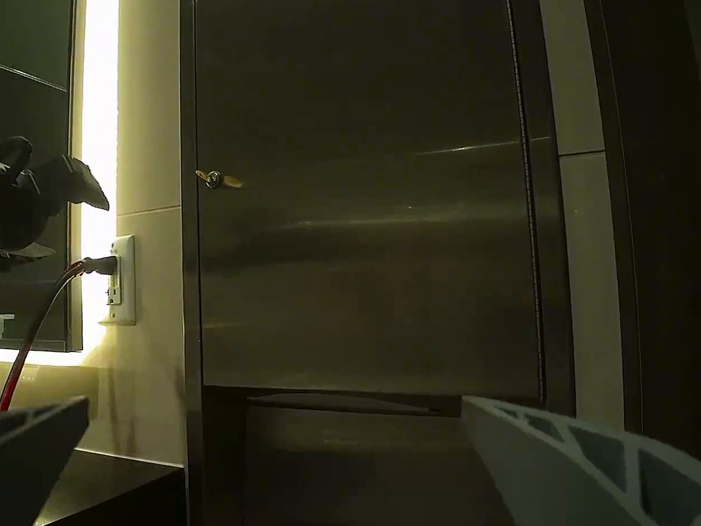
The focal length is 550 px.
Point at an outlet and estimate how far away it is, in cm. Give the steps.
Position in the image: (122, 282)
Opposite edges: (119, 237), (119, 324)
Apparent size = 324 - 237 = 87 px
Actual size ≈ 11.7 cm
Depth = focal length · actual size / apparent size = 550 · 11.7 / 87 = 74.0 cm
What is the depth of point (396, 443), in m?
0.623
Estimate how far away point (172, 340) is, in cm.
69.1
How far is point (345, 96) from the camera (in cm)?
59.4
